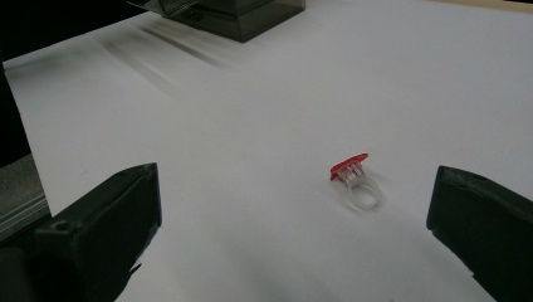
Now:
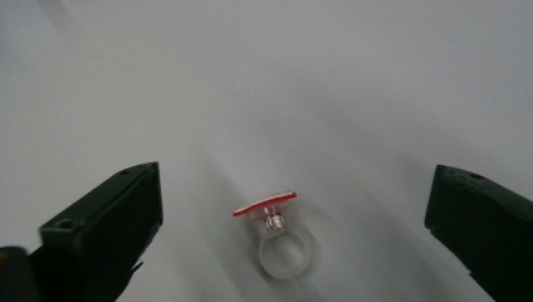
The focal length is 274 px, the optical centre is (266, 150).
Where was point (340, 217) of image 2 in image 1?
[393, 175]
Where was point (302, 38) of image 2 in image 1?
[341, 86]
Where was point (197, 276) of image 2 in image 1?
[307, 216]
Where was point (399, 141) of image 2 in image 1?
[419, 134]
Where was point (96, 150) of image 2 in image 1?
[212, 155]
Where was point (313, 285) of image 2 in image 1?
[386, 212]
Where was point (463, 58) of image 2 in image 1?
[446, 91]
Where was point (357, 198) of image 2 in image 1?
[401, 165]
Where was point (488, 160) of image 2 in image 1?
[476, 139]
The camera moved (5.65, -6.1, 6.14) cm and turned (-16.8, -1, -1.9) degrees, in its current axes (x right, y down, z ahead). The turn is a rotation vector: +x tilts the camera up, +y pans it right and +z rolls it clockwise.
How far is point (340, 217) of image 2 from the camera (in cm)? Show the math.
In image 1: (393, 175)
Lens distortion: small
Corrected for the turn = (393, 175) rotated by (16.8, 1, 1.9) degrees = (401, 98)
Parallax in y = 98 - 217 = -119 px
Pixels from centre = 98 - 150 = -52 px
Depth = (focal length * move down - pixels from centre * move ahead) / parallax = (274 * (-6.1) - (-52) * 6.14) / (-119) = (-1671.4 - (-319.28)) / (-119) = -1352.12 / (-119) = 11.4 cm
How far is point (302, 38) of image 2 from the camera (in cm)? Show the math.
In image 1: (341, 86)
Lens distortion: small
Corrected for the turn = (341, 86) rotated by (16.8, 1, 1.9) degrees = (360, -5)
Parallax in x = 360 - 302 = 58 px
Pixels from centre = 360 - 266 = 94 px
Depth = (focal length * move right - pixels from centre * move ahead) / parallax = (274 * 5.65 - 94 * 6.14) / 58 = (1548.1 - 577.16) / 58 = 970.94 / 58 = 16.7 cm
